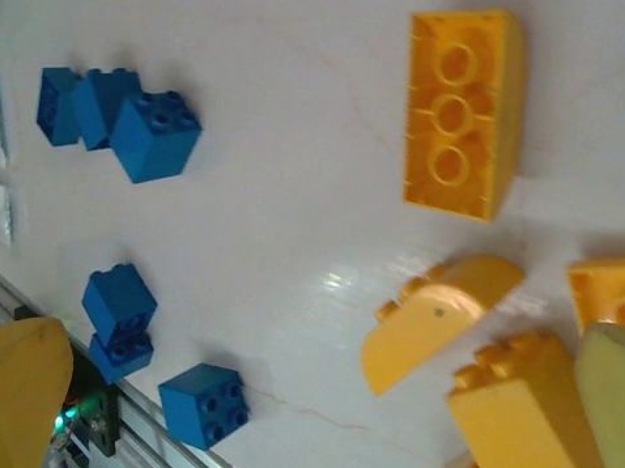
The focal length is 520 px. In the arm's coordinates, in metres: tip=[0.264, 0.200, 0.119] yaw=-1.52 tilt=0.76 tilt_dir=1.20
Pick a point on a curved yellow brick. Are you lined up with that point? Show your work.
Curved yellow brick: at (439, 305)
Where the gripper would land if it went straight down: (527, 220)
Error right in the picture ~ -0.015 m
Error up in the picture ~ -0.024 m
Picture right, in the arm's axes = (cos(yaw), sin(yaw)) = (cos(-1.52), sin(-1.52)) = (0.051, -0.999)
Picture up, in the arm's axes = (-sin(yaw), cos(yaw)) = (0.999, 0.051)
Move = error right * picture right + error up * picture up = -0.015 * (0.051, -0.999) + (-0.024) * (0.999, 0.051) = (-0.025, 0.014) m
Goal = tip + move = (0.264, 0.200) + (-0.025, 0.014) = (0.239, 0.214) m
Length of the move = sqrt((-0.025)**2 + 0.014**2) = 0.029 m
Lined up (within 0.02 m)? 0.029 >= 0.02, so no
